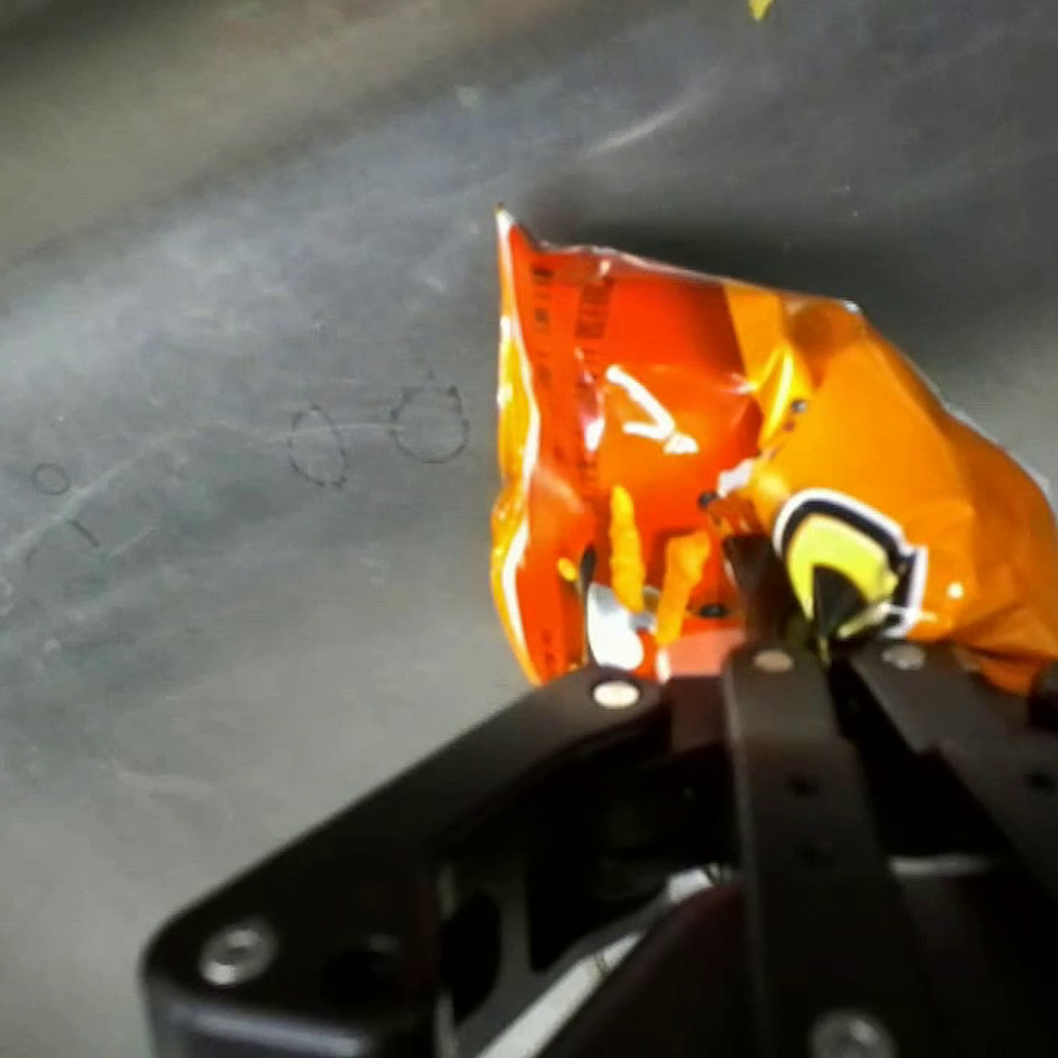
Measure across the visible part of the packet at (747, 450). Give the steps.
Real size ≈ 6.9 cm
Edge pixels: (497, 448), (1005, 453)
Apparent size = √((1005 - 497)² + (453 - 448)²) = 508 px
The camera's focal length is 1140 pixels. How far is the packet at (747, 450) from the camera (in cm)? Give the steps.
Distance from the camera = focal length × real size / apparent size = 1140 × 6.9 / 508 = 15.5 cm
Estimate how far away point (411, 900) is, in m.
0.092
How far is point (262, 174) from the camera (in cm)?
19.1
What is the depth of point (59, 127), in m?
0.185
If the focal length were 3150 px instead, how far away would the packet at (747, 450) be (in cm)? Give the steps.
Distance from the camera = focal length × real size / apparent size = 3150 × 6.9 / 508 = 42.8 cm
